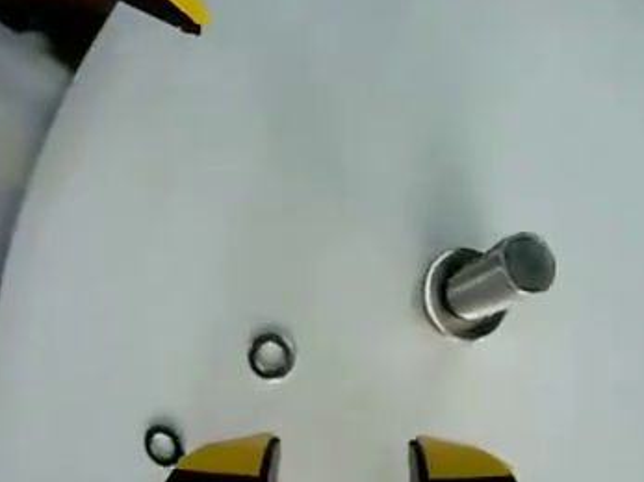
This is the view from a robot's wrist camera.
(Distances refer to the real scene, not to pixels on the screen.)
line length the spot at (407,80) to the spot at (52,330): 22 centimetres
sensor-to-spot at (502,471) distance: 7 centimetres
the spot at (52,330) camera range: 16 centimetres
